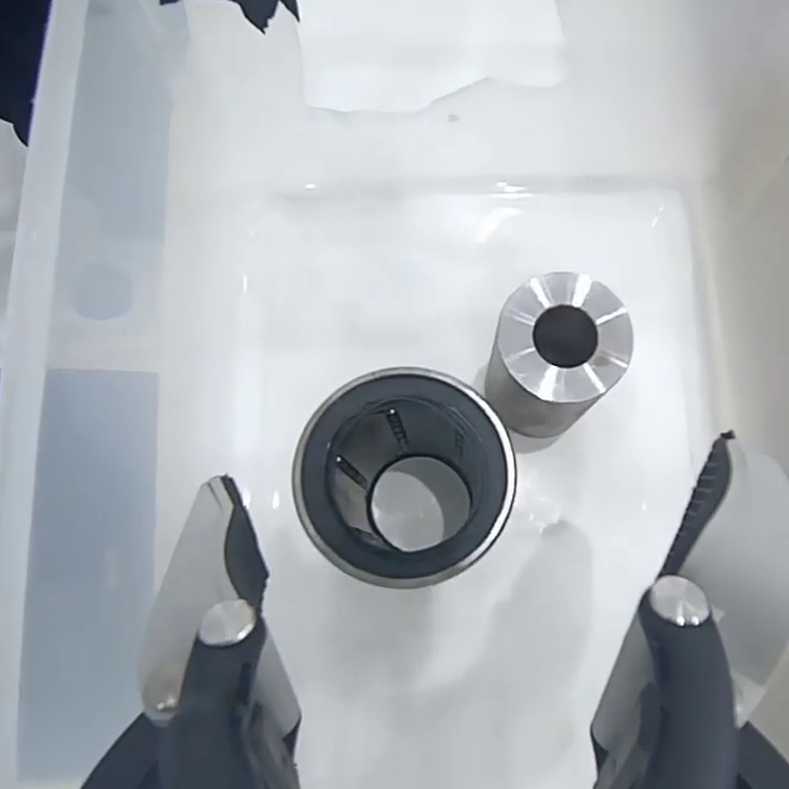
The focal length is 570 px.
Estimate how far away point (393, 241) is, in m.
0.213
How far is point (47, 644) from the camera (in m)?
0.107
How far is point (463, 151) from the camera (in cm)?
20.0
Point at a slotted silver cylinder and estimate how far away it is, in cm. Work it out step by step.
Pixel: (561, 355)
Edges: (508, 299), (597, 401)
Size in the image = √((597 − 508)² + (401 − 299)²) = 135 px
True size ≈ 3.7 cm
Depth = focal length × true size / size in the image = 570 × 3.7 / 135 = 15.6 cm
